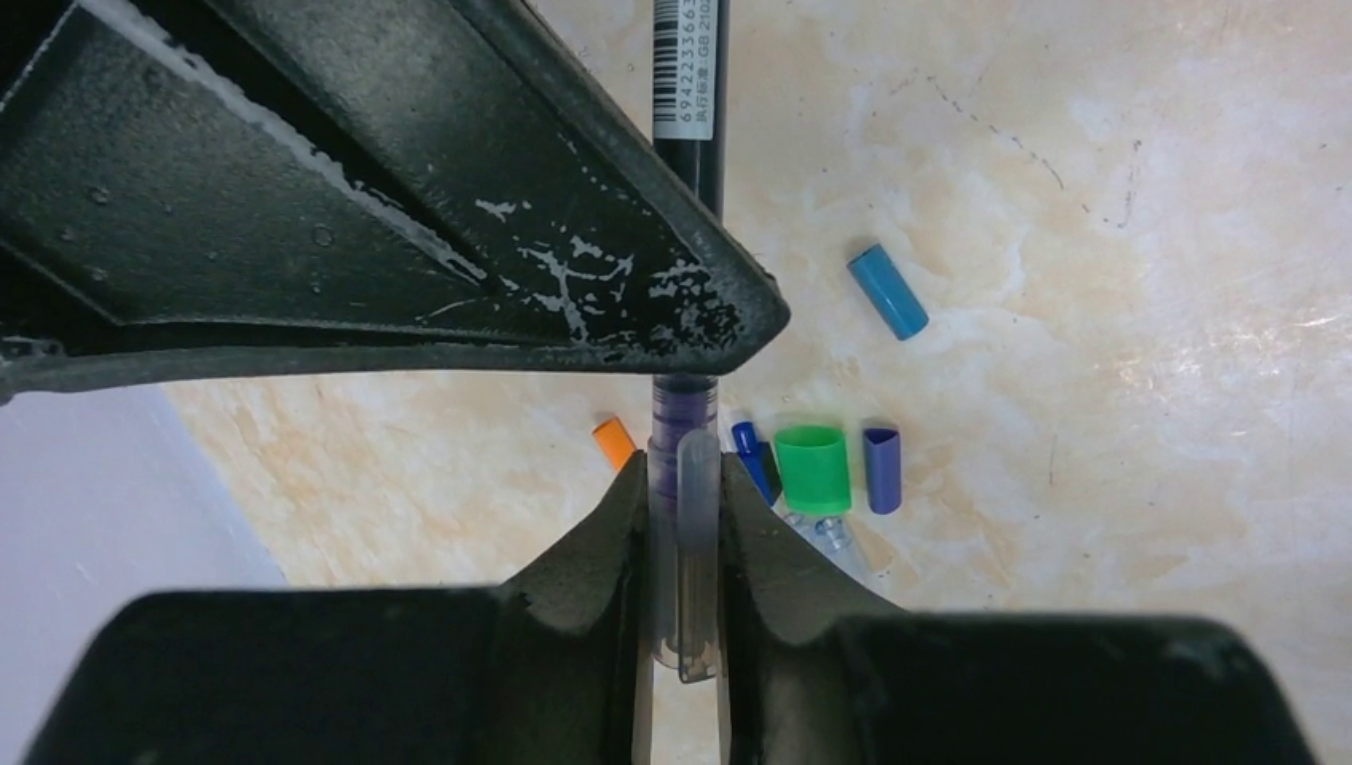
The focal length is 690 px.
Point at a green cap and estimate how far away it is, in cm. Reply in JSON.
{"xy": [809, 445], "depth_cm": 25.0}
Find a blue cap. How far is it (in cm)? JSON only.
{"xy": [880, 279], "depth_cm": 21.6}
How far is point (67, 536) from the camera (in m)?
0.453
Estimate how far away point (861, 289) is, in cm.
22.9
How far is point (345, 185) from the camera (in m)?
0.069
